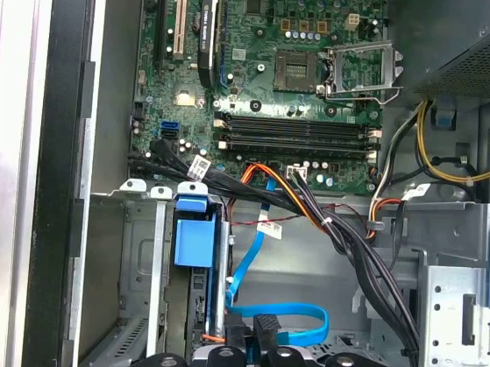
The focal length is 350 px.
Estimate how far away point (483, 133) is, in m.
0.350
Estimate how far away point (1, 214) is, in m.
0.357
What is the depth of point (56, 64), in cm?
18.5
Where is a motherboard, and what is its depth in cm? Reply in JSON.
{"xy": [237, 84], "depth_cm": 34.6}
